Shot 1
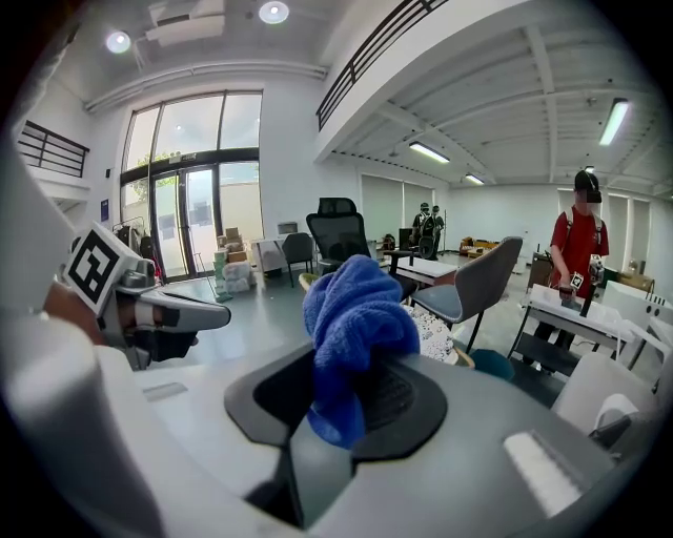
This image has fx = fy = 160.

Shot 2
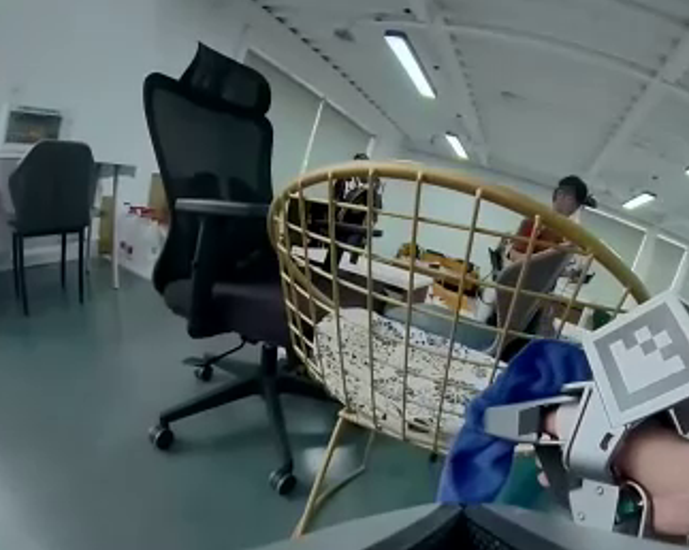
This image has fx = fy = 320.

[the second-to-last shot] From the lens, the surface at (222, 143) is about 2.38 m away.
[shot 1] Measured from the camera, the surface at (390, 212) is 4.24 m away.
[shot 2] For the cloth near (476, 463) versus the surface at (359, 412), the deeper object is the surface at (359, 412).
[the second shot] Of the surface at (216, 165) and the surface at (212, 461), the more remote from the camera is the surface at (216, 165).
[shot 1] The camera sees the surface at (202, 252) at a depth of 2.80 m.
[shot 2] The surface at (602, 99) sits 2.38 m from the camera.
